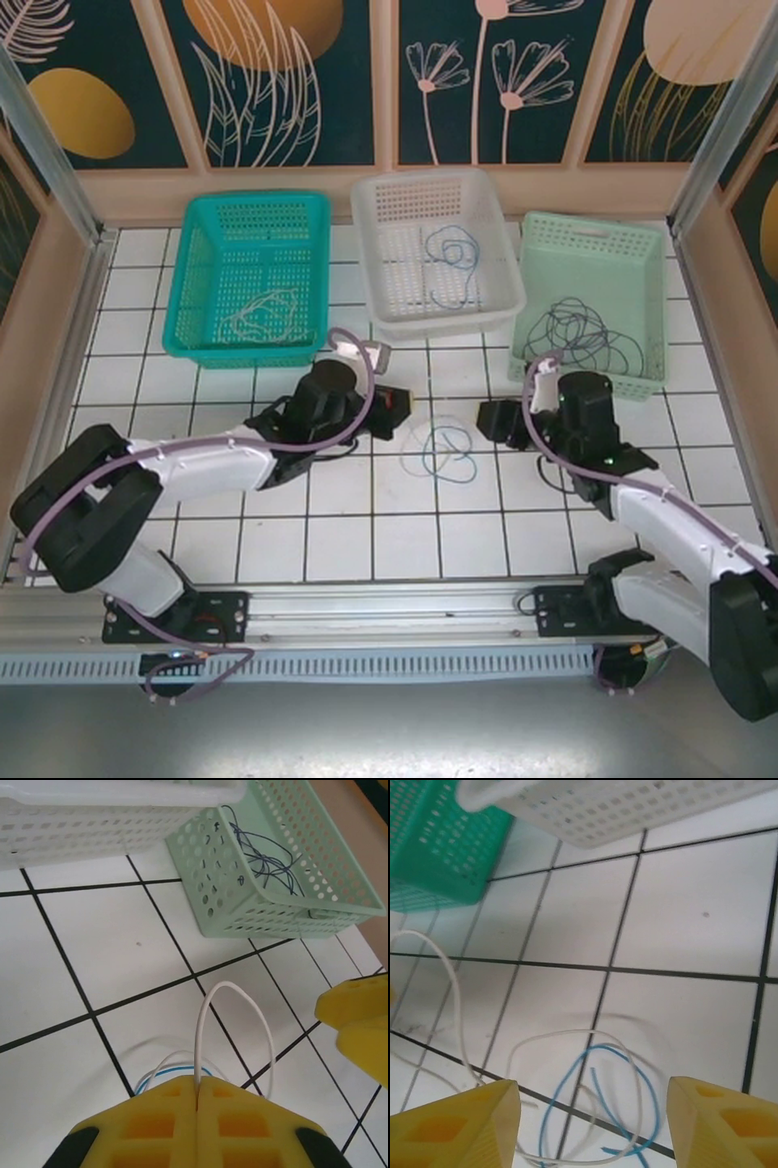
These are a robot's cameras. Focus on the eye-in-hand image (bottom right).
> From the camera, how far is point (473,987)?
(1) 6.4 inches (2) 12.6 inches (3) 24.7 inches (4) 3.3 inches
(2)
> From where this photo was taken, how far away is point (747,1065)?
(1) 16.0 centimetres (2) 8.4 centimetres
(1)
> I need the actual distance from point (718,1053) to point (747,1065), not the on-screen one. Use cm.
1.5 centimetres.
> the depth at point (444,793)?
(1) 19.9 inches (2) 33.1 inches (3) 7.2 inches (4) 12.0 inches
(4)
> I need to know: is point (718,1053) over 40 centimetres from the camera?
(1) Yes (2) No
(2)
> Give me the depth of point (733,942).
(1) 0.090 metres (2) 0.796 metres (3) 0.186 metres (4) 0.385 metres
(3)
